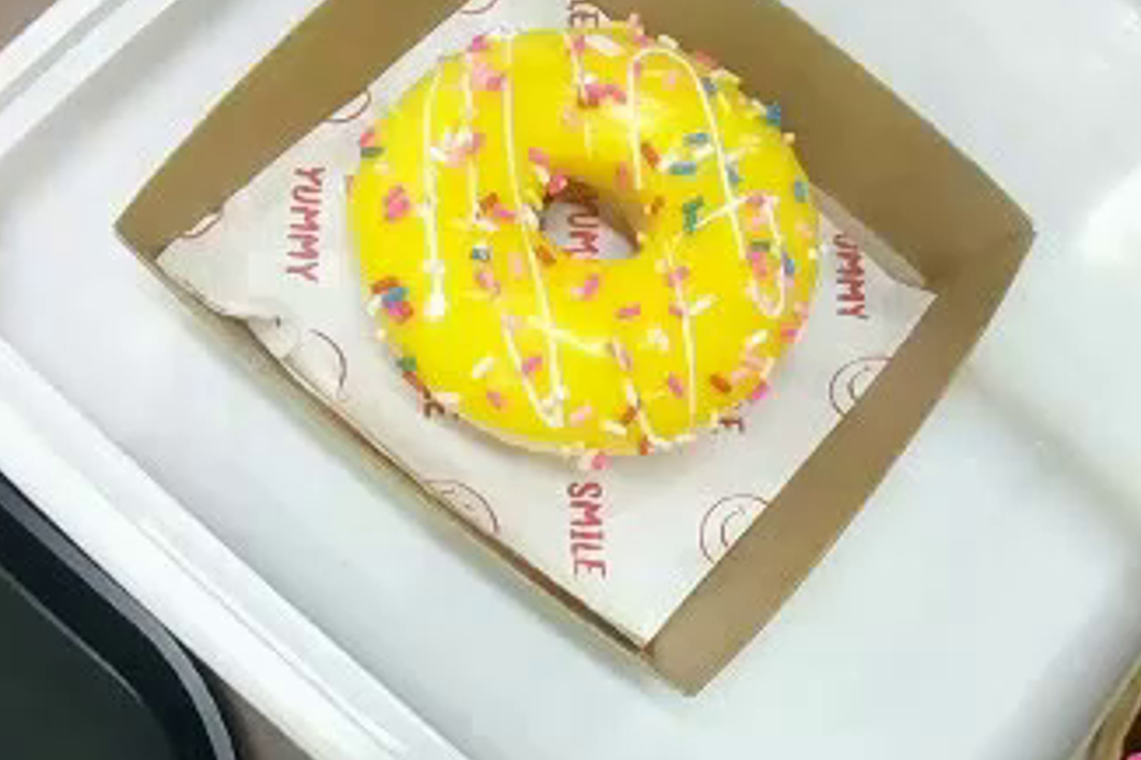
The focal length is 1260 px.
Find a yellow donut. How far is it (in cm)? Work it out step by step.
Pixel: (579, 355)
Edges: (361, 264), (817, 219)
Span in the image = sqrt((817 - 361)^2 + (264 - 219)^2) = 458 px
Real span ≈ 8.8 cm
Depth = focal length * real span / span in the image = 1260 * 8.8 / 458 = 24.2 cm
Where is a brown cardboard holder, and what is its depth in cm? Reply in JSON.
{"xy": [876, 159], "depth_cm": 25.8}
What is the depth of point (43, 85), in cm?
23.6
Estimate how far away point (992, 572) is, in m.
0.268
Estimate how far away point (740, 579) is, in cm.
24.2
